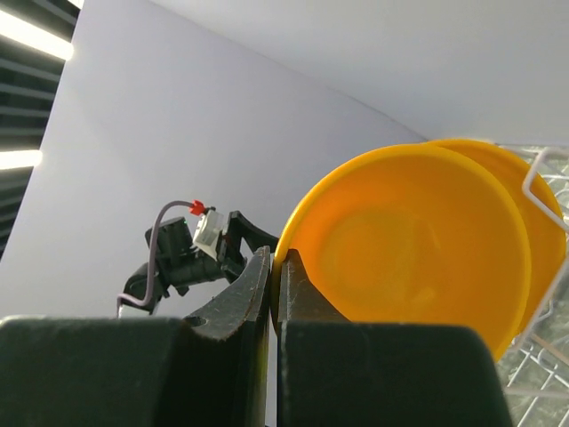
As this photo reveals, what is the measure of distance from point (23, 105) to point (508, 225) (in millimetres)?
2995

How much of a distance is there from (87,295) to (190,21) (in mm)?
737

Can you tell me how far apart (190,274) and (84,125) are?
512 millimetres

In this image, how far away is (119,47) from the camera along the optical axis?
2.632ft

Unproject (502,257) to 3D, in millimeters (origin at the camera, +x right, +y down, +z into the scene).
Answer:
(94, 20, 154)

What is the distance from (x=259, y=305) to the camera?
0.086 meters

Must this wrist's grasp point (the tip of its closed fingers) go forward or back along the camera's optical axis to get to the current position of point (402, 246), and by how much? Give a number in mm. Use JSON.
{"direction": "forward", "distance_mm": 26}

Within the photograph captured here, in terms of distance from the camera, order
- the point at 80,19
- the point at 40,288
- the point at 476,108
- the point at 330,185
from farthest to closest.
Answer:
1. the point at 40,288
2. the point at 80,19
3. the point at 476,108
4. the point at 330,185

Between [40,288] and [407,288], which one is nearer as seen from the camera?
[407,288]

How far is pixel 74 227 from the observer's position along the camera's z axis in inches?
34.46

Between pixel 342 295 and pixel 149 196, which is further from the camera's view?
pixel 149 196

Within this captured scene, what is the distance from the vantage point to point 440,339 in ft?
0.108

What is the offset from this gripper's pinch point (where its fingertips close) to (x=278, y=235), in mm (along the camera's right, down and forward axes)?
(-28, 43, 767)

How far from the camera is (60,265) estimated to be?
892 mm

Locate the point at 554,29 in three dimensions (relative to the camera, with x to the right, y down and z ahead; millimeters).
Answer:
(216, -149, 284)

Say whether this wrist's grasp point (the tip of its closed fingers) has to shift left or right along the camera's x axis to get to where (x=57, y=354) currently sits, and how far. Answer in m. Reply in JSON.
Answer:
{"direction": "left", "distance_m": 0.016}

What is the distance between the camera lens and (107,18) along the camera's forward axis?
0.789m

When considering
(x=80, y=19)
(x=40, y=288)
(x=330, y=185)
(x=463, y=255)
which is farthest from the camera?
(x=40, y=288)

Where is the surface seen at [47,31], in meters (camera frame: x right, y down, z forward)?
(-1.528, -1.128, 2.167)

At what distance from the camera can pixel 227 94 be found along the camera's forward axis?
84.1 centimetres

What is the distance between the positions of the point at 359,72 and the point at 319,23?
6.25 inches

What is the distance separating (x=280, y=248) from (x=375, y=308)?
7.4cm

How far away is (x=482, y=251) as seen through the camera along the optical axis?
161mm

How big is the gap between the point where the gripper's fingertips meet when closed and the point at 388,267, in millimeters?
62

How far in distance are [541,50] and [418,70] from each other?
194 millimetres

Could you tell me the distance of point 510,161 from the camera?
0.176 metres

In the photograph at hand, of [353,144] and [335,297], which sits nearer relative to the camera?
[335,297]
